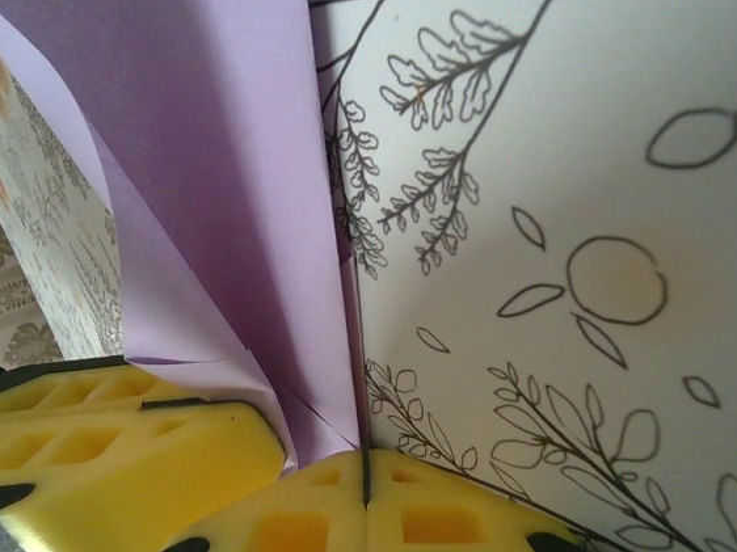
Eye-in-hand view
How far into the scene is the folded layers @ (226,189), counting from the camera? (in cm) 8.0
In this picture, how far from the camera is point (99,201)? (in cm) 18.0
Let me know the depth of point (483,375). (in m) 0.065
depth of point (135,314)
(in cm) 7.9
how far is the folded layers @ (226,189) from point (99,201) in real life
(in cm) 12.5
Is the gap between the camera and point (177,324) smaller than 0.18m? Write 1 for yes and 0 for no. 1
